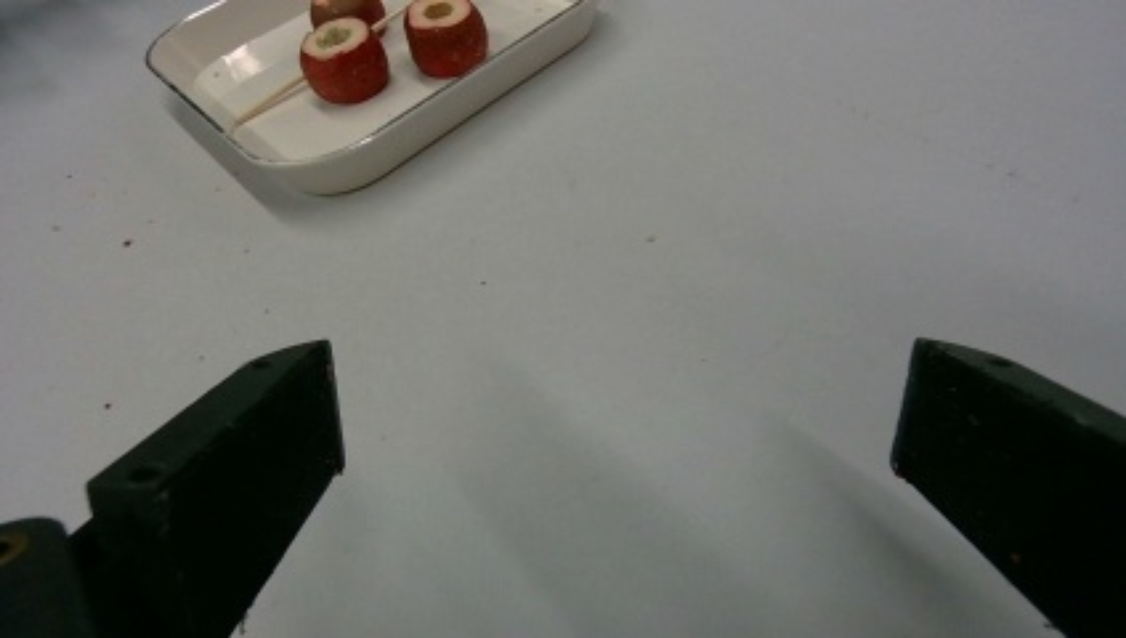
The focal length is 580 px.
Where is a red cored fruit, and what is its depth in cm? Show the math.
Location: (447, 35)
Endpoints: (407, 38), (487, 38)
Size in pixels = 487 - 407 = 80 px
True size: about 2.8 cm
Distance = focal length * true size / size in pixels = 580 * 2.8 / 80 = 20.3 cm
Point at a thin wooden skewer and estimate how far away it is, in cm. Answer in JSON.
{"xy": [282, 94], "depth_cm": 22.8}
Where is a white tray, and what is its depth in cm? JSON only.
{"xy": [221, 59], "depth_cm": 25.6}
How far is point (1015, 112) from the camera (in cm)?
16.3
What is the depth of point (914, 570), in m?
0.099
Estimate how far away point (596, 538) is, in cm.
11.1
